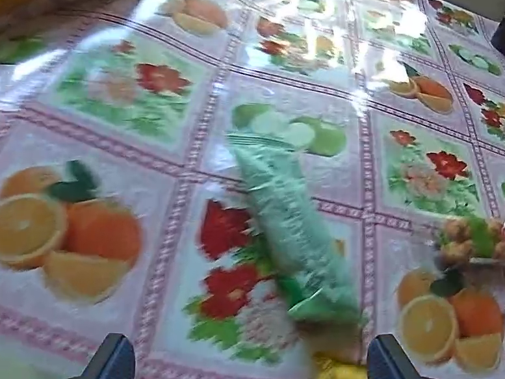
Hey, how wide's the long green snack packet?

The real-world width of the long green snack packet is close to 3.4 cm.

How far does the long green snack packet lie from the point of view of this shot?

In this image, the depth of the long green snack packet is roughly 20.2 cm.

